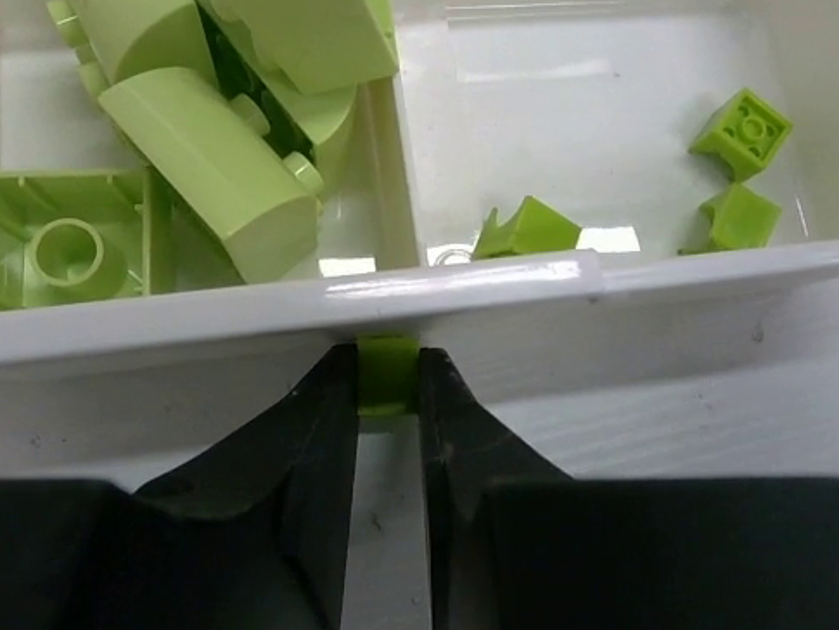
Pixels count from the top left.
Ignore everything else; how wide is the bright green brick at 746,130? Roughly is fine.
2 cm
Report the depth value at the bright green brick at 746,130. Roughly is fine.
17 cm
